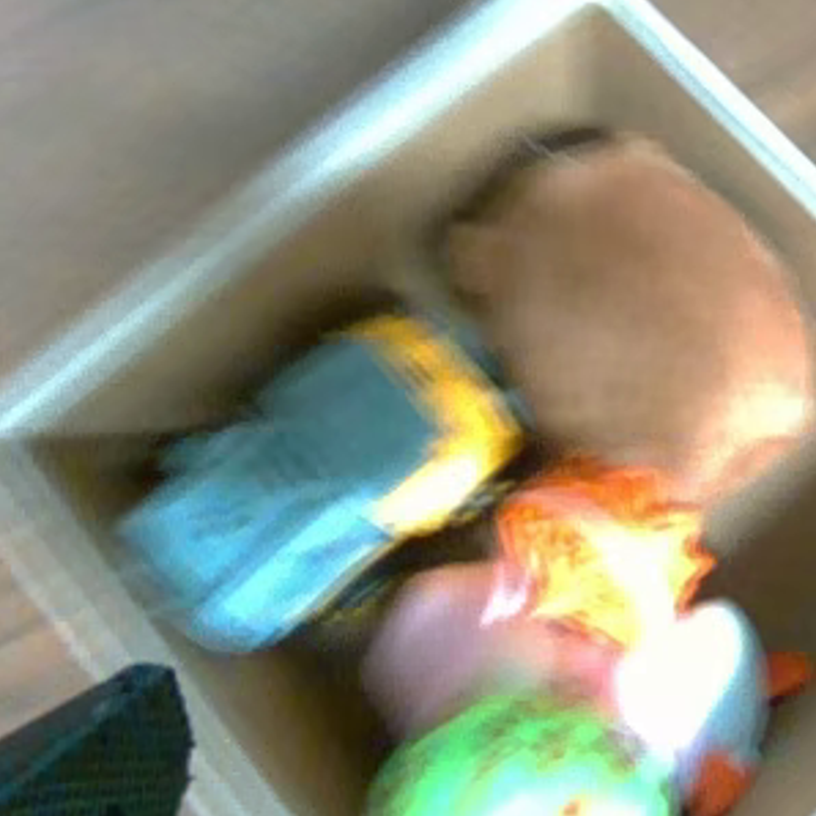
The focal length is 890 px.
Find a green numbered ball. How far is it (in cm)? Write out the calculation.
Pixel: (516, 800)
Opposite edges: (371, 792), (666, 792)
Size in the image = 666 − 371 = 295 px
Real size ≈ 6.5 cm
Distance from the camera = focal length × real size ÷ size in the image = 890 × 6.5 ÷ 295 = 19.6 cm
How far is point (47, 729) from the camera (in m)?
0.076
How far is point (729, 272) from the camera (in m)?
0.229
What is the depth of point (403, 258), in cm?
29.1
